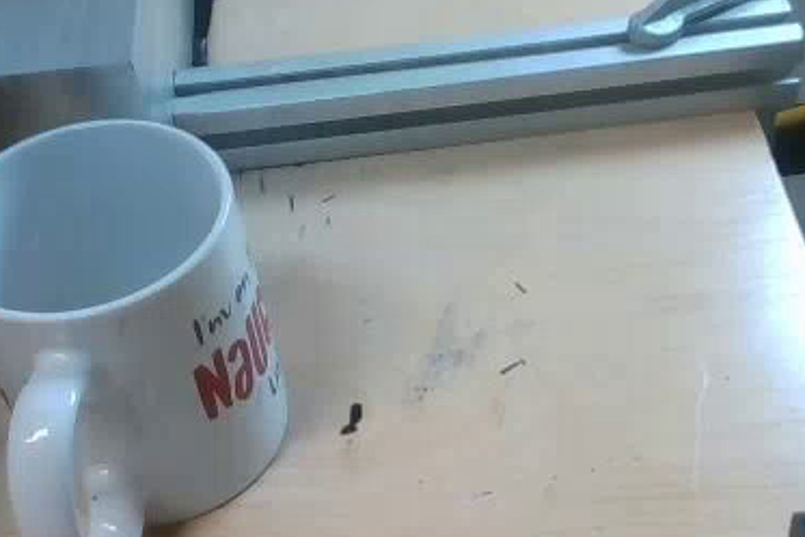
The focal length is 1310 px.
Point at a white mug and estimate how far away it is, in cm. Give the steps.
Pixel: (96, 270)
Edges: (53, 130), (177, 518)
Span in the image = sqrt((177 - 53)**2 + (518 - 130)**2) = 407 px
Actual span ~ 12.0 cm
Distance from the camera = focal length * actual span / span in the image = 1310 * 12.0 / 407 = 38.6 cm
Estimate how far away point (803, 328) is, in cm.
43.6
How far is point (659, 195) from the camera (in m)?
0.486
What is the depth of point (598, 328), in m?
0.443
